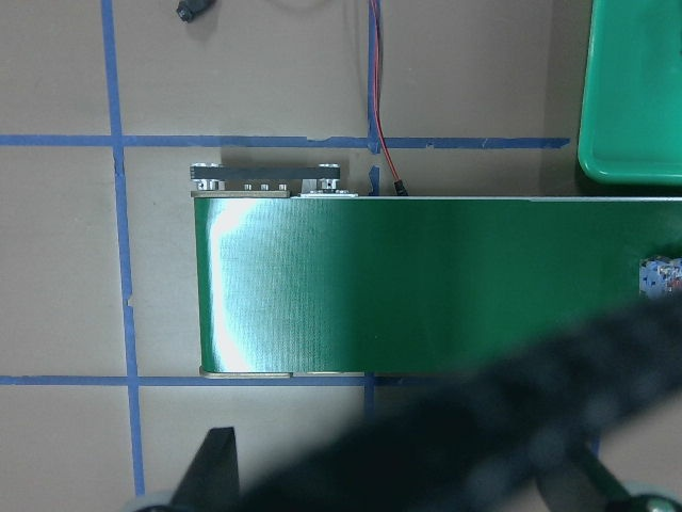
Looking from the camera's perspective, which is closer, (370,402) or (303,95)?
(303,95)

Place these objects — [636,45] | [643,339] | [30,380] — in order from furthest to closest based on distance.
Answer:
[30,380]
[636,45]
[643,339]

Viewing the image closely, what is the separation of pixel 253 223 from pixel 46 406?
31.2 centimetres

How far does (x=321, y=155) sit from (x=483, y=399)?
0.319m

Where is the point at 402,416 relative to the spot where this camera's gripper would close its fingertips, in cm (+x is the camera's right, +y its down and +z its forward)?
(1.0, 0.3, 2.7)

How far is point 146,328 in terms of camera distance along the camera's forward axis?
0.493m

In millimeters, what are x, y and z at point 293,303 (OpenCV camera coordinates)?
(-42, 38, 416)

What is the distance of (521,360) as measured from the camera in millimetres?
219

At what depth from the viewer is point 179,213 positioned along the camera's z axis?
0.474 meters

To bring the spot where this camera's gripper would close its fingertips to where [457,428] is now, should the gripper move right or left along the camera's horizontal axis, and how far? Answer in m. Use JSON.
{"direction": "right", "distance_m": 0.029}

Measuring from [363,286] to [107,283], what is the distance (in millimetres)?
259

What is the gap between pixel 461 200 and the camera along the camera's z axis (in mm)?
404

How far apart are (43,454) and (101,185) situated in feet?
0.961

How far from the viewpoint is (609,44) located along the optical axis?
17.65 inches

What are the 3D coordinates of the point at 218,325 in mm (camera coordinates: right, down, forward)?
(-105, 57, 417)

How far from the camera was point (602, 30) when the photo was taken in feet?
1.425

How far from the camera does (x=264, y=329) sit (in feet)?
1.372

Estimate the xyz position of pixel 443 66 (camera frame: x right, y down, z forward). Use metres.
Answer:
(0.091, -0.175, 0.453)

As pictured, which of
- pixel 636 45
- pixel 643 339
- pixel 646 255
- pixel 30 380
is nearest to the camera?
pixel 643 339

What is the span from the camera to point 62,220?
1.554 ft

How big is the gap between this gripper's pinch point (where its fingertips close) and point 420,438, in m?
0.023

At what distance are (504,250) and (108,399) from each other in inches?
16.37

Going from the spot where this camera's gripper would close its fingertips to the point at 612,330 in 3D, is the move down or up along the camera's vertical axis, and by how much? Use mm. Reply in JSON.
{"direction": "up", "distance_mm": 21}

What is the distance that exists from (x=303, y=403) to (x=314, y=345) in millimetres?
116

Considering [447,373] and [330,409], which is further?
[330,409]

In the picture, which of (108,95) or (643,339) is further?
(108,95)

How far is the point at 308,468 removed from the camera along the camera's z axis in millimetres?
162
